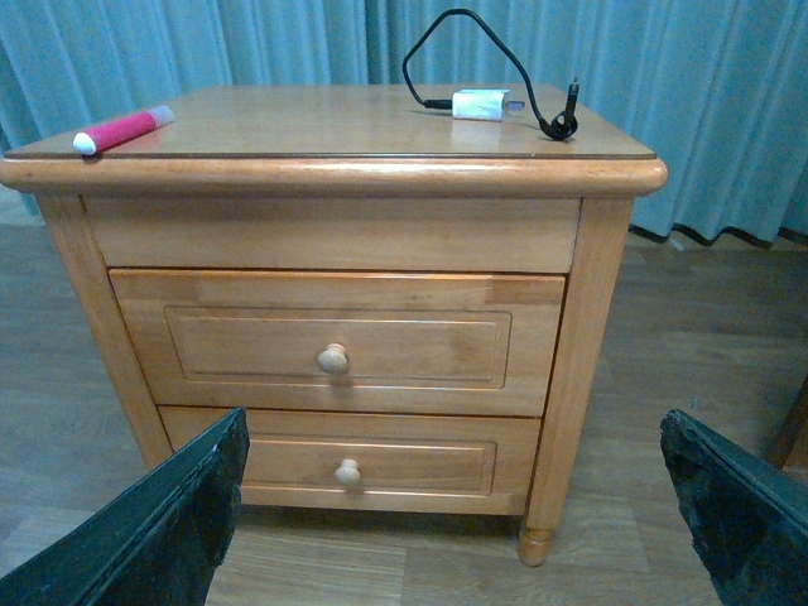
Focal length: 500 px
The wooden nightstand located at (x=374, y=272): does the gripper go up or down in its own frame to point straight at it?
Down
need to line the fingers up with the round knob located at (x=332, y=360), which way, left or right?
Left
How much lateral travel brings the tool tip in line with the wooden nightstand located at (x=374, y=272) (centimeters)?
Left 3.3 cm
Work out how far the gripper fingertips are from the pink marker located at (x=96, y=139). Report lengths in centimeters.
Approximately 37.7 cm
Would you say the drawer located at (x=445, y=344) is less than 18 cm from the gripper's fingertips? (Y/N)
N
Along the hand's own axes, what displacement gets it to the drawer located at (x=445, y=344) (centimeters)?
Right 2.5 cm, then down 16.8 cm, then forward 27.7 cm
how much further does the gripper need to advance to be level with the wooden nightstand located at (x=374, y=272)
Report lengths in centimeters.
Approximately 28.4 cm
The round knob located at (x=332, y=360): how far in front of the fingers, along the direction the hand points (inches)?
Approximately 10.3 in
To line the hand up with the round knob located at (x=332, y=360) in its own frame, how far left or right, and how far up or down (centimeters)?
Left 6.8 cm, then down 17.5 cm
